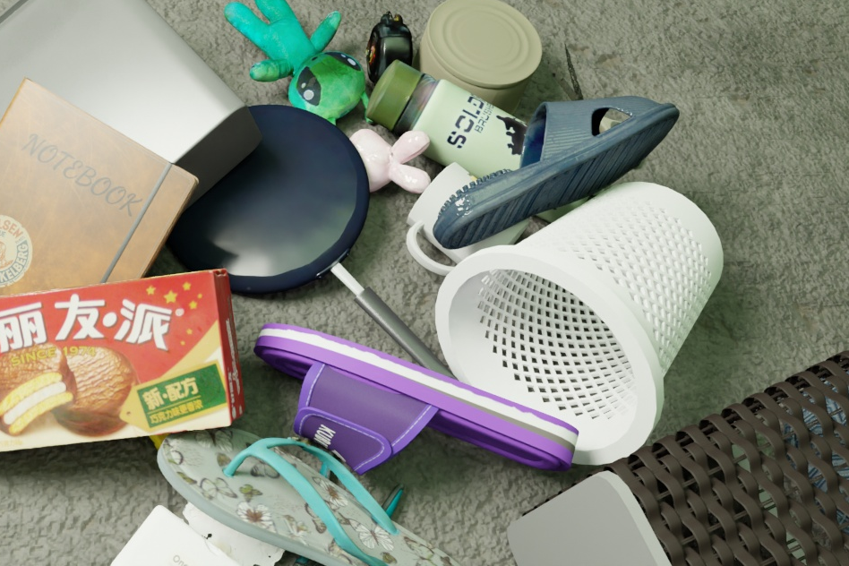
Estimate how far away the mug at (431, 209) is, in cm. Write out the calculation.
Edges: (433, 179), (514, 244)
Actual size parallel to the image plane ~ 9.8 cm
Apparent size = sqrt((514 - 433)**2 + (244 - 179)**2) = 104 px
Focal length ~ 820 px
Distance from the camera = focal length * actual size / apparent size = 820 * 9.8 / 104 = 77.3 cm
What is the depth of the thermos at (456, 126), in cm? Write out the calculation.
Edges: (373, 87), (519, 165)
Actual size parallel to the image plane ~ 16.6 cm
Apparent size = sqrt((519 - 373)**2 + (165 - 87)**2) = 166 px
Distance from the camera = focal length * actual size / apparent size = 820 * 16.6 / 166 = 82.0 cm
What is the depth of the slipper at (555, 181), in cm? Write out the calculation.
Edges: (440, 210), (680, 113)
Actual size parallel to the image plane ~ 22.8 cm
Apparent size = sqrt((680 - 440)**2 + (210 - 113)**2) = 259 px
Distance from the camera = focal length * actual size / apparent size = 820 * 22.8 / 259 = 72.2 cm
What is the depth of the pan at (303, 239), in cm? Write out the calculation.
Edges: (175, 257), (441, 363)
Actual size parallel to the image plane ~ 25.9 cm
Apparent size = sqrt((441 - 175)**2 + (363 - 257)**2) = 286 px
Distance from the camera = focal length * actual size / apparent size = 820 * 25.9 / 286 = 74.3 cm
